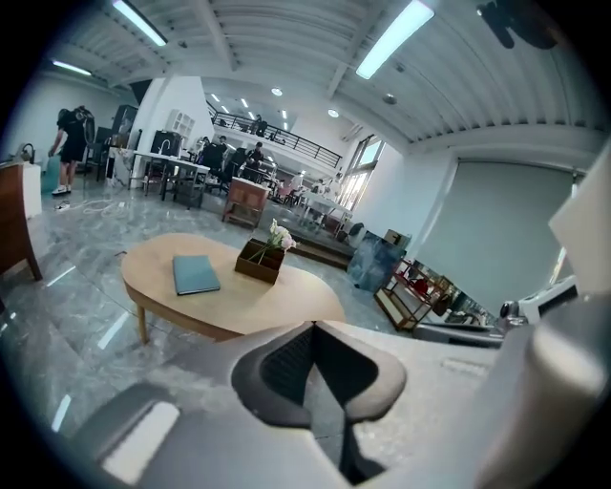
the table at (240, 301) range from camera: 0.46 m
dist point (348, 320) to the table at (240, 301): 1.14 m
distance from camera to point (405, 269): 1.90 m
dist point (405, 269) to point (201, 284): 2.33 m
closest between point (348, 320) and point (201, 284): Point (201, 284)
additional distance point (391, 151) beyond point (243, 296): 2.31 m
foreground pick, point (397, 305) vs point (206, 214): Point (397, 305)
